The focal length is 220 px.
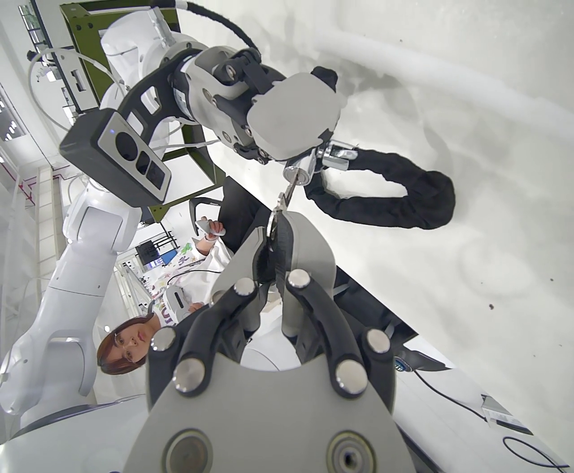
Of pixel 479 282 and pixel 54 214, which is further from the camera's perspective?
pixel 54 214

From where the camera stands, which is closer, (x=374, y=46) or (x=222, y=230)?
(x=374, y=46)

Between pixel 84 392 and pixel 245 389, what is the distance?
464mm

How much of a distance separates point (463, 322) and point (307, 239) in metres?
0.263

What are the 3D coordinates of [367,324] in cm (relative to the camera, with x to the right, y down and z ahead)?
(29.7, 31.9, 70.3)

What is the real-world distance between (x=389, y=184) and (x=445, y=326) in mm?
198

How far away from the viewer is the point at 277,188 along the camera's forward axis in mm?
408

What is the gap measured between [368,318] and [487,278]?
1.901 feet

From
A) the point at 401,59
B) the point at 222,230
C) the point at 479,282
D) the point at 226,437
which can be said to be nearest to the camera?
the point at 226,437

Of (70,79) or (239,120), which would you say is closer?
(239,120)

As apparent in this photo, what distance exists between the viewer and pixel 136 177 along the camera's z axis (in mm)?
140

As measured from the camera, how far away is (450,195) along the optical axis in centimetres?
17.2

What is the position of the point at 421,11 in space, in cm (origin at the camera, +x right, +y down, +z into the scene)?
(8.7, -13.3, 11.3)

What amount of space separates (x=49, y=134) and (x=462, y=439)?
7393mm

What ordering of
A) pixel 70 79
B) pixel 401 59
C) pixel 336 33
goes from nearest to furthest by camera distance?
pixel 401 59
pixel 336 33
pixel 70 79

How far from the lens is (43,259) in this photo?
13.410ft

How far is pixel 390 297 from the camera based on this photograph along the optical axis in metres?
0.311

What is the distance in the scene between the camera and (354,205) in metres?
0.261

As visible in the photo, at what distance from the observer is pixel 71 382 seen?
305 mm

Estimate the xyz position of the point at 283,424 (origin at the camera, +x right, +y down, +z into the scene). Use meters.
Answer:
(0.001, 0.047, 0.049)

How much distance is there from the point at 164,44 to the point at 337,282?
778mm

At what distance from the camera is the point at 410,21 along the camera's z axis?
0.120 m

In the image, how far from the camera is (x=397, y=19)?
0.124m
